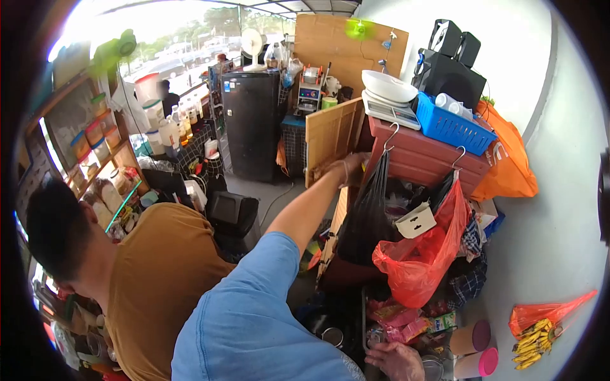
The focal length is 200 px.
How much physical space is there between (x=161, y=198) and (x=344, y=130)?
949 millimetres

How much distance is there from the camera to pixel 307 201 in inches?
17.73

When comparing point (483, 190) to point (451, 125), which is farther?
point (483, 190)

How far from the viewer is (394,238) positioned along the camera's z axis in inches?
17.81

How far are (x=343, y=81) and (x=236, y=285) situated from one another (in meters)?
2.223

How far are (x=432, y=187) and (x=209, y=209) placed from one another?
4.363 ft

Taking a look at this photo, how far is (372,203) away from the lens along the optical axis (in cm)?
47.2

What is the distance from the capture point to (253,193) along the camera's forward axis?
235.6 cm

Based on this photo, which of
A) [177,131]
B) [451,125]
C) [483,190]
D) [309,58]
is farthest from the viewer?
[309,58]

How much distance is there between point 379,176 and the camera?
0.442 m

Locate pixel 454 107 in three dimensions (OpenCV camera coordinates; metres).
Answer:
(0.376, -0.240, 0.387)

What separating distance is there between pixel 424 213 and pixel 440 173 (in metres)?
0.121

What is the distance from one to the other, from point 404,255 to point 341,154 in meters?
0.442

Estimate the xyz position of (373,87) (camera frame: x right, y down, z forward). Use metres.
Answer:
(0.163, -0.307, 0.473)

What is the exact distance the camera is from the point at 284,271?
306mm

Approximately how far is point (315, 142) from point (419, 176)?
0.304 m

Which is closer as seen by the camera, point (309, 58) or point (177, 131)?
point (177, 131)

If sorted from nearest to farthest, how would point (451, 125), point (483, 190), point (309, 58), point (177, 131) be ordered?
point (451, 125), point (483, 190), point (177, 131), point (309, 58)

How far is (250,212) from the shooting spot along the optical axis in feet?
4.417

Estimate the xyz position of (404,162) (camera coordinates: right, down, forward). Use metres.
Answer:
(0.229, -0.089, 0.459)

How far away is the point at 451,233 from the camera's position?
1.270ft

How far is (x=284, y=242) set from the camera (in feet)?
1.183
